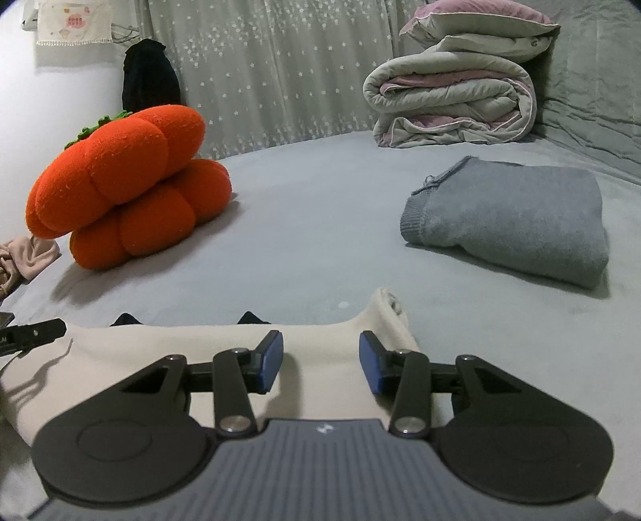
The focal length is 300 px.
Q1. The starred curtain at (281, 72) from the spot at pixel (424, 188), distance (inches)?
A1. 80.4 in

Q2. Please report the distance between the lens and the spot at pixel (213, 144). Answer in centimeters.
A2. 215.6 cm

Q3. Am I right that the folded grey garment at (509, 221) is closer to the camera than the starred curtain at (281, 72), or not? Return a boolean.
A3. True

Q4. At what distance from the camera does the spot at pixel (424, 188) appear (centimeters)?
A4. 28.7 cm

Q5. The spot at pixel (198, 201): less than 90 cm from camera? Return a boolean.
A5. True

